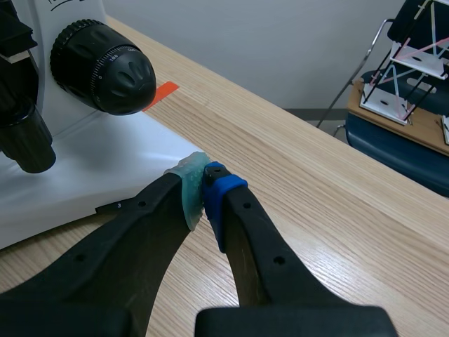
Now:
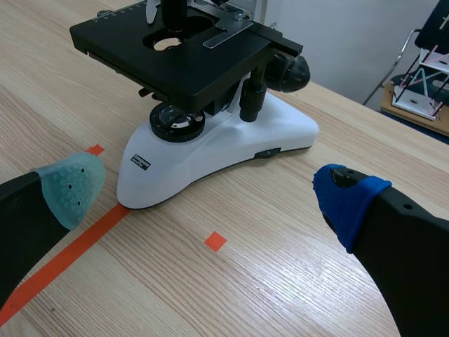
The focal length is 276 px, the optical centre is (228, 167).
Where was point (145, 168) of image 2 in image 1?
out of view
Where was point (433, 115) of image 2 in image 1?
[405, 119]
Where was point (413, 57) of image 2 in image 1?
[385, 52]
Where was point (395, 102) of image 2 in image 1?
[363, 103]
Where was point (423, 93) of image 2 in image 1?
[394, 93]
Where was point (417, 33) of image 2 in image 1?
[390, 23]
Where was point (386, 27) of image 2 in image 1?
[357, 15]
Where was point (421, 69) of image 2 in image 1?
[392, 66]
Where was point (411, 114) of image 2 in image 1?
[380, 118]
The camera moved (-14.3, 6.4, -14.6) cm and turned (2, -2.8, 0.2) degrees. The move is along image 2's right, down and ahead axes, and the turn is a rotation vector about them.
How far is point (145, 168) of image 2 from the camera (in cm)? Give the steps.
Same point in image 1: out of view, so can't triangulate
Depth by eye ≈ 30.8 cm
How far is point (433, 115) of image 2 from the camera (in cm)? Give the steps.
Same point in image 1: (405, 119)
Lens distortion: small
Corrected for the turn = (405, 119) rotated by (-2, 2.8, -0.2) degrees = (423, 127)
Disparity in y = 127 - 115 = 12 px
Pixels from centre = 127 - 167 = -40 px
Depth = (focal length · move down - pixels from centre · move ahead) / disparity = (276 · 6.4 - (-40) · (-14.6)) / 12 = (1766.4 - 584) / 12 = 1182.4 / 12 = 98.5 cm
